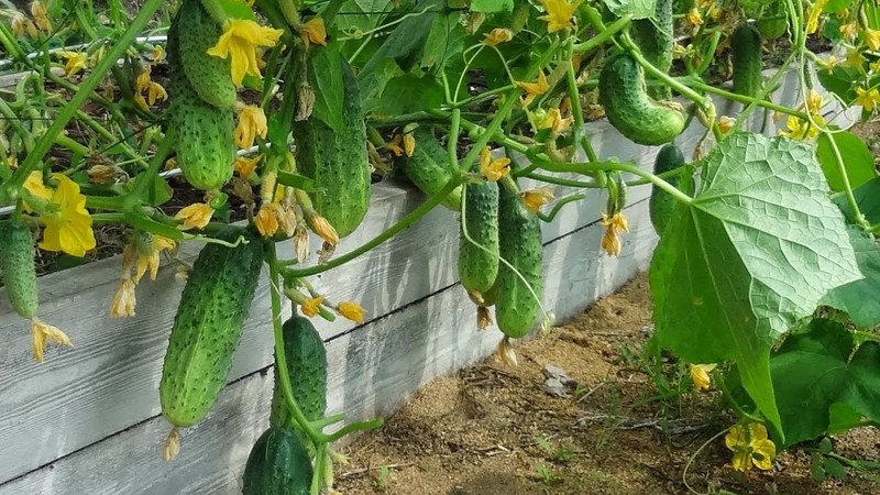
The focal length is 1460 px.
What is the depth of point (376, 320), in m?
1.16
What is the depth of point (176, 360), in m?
0.88
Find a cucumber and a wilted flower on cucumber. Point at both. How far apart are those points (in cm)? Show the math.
Cucumber: pixel (208, 326), depth ≈ 88.8 cm
Wilted flower on cucumber: pixel (244, 46), depth ≈ 73.7 cm
Gap across the image ≈ 15.5 cm
Depth gap = 88.8 − 73.7 = 15.1 cm
Distance = √(gap across the image² + depth gap²) = √(15.5² + 15.1²) = 21.6 cm
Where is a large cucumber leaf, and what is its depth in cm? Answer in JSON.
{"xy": [749, 259], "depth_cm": 85.5}
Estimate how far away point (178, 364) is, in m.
0.88
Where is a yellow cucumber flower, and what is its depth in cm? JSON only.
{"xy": [67, 220], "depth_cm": 77.1}
